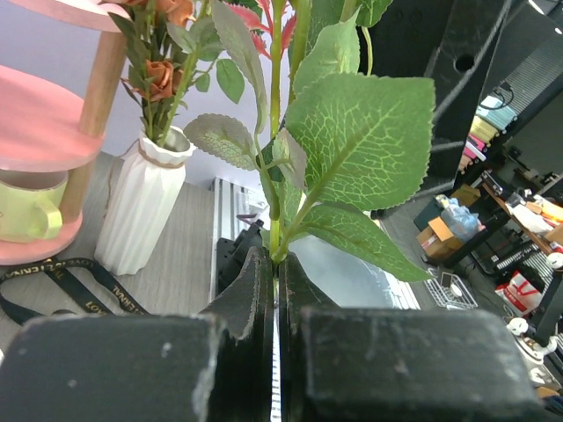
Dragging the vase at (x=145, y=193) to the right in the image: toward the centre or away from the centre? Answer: Toward the centre.
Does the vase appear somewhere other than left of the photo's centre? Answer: No.
